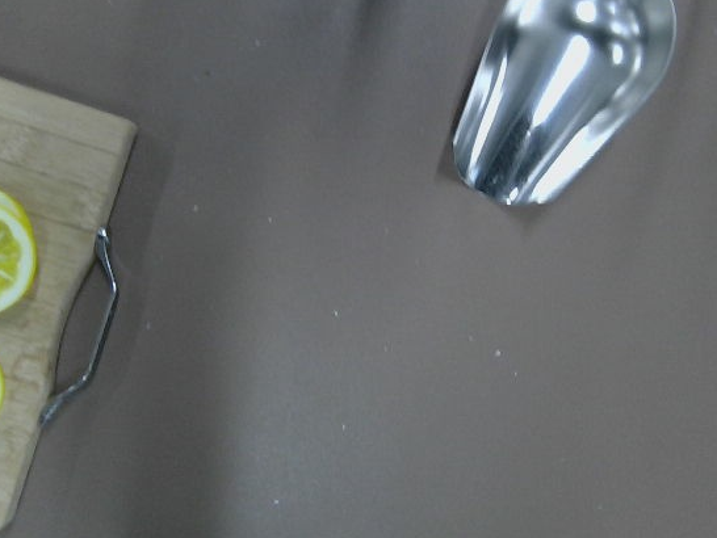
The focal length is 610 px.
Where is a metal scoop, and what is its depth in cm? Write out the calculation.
Location: (579, 46)
Endpoints: (496, 24), (645, 98)
Size in pixels = sqrt((645 - 496)^2 + (98 - 24)^2) = 166 px
Real size: about 9.5 cm
Depth = focal length * real size / size in pixels = 610 * 9.5 / 166 = 34.9 cm
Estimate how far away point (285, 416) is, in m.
0.364
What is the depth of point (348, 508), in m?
0.369
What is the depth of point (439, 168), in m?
0.367
